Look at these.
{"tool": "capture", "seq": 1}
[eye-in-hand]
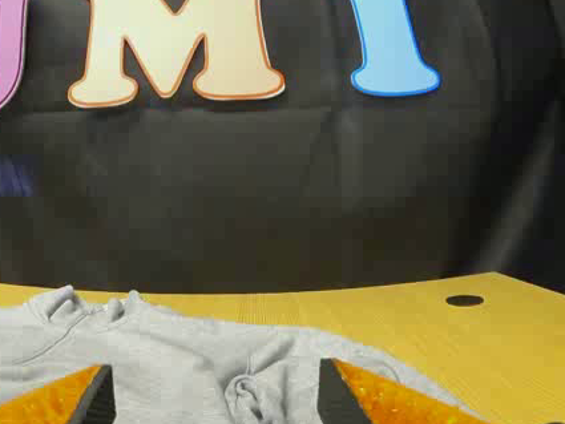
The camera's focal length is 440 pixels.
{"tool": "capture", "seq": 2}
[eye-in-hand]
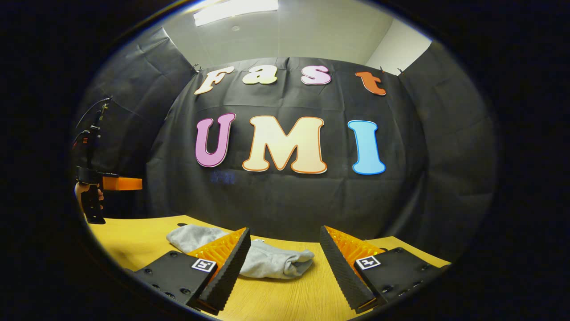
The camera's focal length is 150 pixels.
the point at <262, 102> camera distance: 69 centimetres
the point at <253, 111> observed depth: 68 centimetres
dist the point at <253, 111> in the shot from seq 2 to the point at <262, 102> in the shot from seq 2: 7 centimetres
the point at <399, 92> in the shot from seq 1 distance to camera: 70 centimetres
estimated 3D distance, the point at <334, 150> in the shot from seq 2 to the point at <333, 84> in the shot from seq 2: 46 centimetres
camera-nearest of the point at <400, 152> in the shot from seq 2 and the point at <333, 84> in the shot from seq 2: the point at <400, 152> in the shot from seq 2
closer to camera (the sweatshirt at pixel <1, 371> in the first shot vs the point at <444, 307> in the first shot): the sweatshirt at pixel <1, 371> in the first shot
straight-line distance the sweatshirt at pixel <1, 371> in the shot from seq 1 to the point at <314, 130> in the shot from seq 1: 59 centimetres
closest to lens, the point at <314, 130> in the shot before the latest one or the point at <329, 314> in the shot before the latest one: the point at <329, 314> in the shot before the latest one
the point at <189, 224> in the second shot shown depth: 57 centimetres
